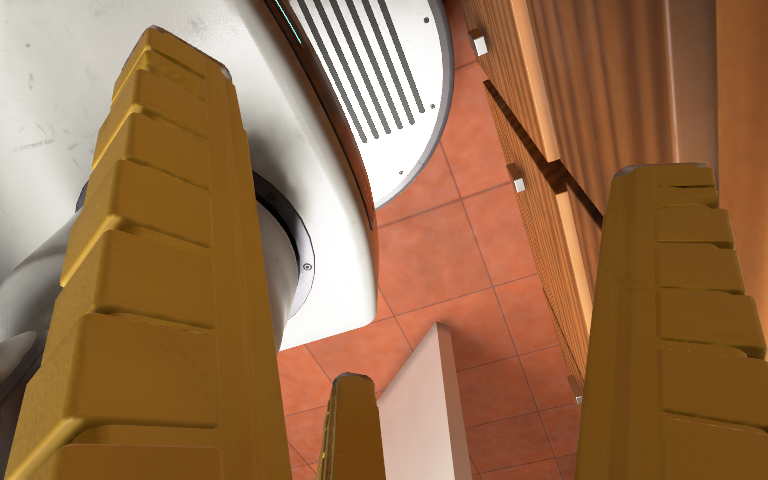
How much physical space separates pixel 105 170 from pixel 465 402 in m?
1.628

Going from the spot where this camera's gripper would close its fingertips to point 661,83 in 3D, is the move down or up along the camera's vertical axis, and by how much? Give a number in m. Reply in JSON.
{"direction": "up", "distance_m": 0.059}

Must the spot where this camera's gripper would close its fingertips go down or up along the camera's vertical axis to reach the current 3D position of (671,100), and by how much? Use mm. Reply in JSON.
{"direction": "up", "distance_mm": 52}

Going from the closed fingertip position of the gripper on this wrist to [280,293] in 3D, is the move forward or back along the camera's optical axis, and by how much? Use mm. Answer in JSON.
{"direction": "forward", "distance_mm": 116}

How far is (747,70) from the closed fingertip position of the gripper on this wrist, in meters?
0.119

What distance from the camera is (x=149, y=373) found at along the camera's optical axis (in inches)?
1.86

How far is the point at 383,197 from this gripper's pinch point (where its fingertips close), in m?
0.722

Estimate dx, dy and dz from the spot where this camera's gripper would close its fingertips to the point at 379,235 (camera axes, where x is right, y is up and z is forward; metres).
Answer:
(-0.016, 0.011, 1.058)

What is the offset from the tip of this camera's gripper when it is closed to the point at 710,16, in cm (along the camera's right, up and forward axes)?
(10.8, 7.6, 2.0)

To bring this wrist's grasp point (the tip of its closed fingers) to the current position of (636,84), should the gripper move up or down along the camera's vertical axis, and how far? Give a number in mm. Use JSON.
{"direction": "up", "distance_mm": 67}

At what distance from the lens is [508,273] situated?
125.6 cm

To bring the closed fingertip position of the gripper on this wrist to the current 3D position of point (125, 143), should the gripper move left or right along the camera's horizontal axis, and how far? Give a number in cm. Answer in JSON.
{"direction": "left", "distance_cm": 4.2}

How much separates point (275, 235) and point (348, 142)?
80 mm

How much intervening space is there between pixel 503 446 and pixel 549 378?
0.392 meters

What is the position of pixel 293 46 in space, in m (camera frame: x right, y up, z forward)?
(-0.049, 0.106, 0.249)

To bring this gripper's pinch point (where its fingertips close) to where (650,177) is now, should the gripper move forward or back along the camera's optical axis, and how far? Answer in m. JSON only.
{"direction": "back", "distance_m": 0.026}

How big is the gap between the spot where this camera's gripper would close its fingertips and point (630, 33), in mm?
137

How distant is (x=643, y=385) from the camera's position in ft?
0.223

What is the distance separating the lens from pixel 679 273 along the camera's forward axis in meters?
0.083

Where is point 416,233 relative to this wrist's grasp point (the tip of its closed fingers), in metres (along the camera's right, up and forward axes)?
(0.081, 0.016, 1.053)
